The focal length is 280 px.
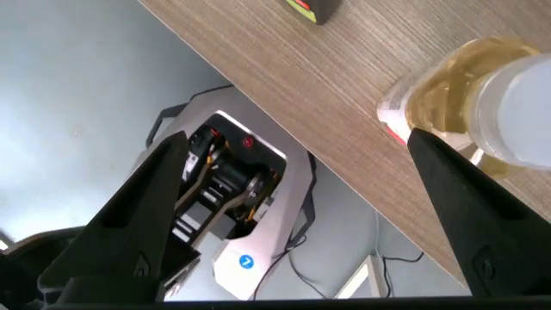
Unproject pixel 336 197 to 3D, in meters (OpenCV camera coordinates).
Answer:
(0.243, 0.174, 1.112)

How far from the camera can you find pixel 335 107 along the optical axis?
285mm

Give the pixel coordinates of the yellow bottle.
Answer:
[469,95]

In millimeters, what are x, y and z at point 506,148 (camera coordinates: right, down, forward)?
(87, -2, 105)

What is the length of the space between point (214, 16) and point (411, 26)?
19.3cm

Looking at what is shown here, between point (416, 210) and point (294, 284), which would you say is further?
point (294, 284)

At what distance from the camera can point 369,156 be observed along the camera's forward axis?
285 millimetres

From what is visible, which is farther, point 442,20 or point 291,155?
point 291,155

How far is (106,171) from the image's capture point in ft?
4.09

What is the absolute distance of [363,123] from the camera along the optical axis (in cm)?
28.2

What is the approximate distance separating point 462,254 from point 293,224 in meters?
0.83

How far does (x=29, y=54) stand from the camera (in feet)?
3.98

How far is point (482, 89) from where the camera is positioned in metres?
0.11

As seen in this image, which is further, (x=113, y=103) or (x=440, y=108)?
(x=113, y=103)

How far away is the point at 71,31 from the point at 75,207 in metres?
0.78

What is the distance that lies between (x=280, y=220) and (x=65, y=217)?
1.10 meters

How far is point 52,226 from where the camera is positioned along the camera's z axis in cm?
134.2

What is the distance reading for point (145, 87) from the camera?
3.776 feet
